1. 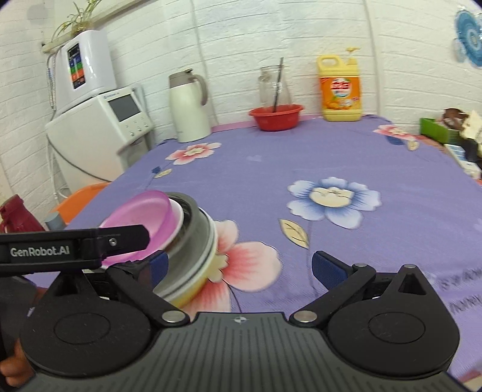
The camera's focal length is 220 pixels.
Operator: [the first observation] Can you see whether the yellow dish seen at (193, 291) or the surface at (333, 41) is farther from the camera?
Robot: the surface at (333, 41)
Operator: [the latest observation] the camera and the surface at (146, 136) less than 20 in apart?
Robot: no
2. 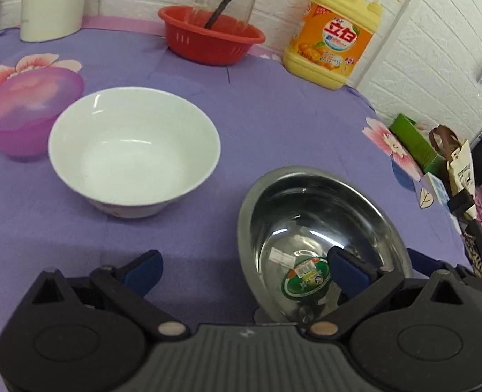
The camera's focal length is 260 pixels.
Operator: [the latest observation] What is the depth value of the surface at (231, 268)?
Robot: 6.7 in
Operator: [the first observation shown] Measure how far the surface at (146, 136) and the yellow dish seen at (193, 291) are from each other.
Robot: 34.4 in
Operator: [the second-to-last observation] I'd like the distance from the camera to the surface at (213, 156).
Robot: 21.9 in
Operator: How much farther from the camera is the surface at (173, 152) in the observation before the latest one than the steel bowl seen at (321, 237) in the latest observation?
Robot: 17.5 in
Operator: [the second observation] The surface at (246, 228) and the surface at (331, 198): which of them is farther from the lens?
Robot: the surface at (331, 198)
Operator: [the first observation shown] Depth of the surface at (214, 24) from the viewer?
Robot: 25.6 in
